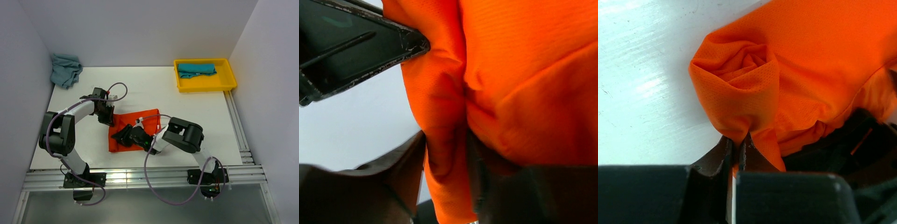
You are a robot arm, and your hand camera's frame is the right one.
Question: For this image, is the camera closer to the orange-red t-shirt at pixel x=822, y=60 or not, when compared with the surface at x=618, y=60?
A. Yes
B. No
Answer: B

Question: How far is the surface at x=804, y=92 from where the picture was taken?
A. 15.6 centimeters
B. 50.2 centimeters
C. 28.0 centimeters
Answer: A

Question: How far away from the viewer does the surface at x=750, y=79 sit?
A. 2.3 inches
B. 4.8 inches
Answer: B

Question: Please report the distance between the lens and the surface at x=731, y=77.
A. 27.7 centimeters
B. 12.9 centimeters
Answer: B

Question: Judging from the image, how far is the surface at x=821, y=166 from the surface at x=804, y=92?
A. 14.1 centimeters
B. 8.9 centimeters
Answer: B

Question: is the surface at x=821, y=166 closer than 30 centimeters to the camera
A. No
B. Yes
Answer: B

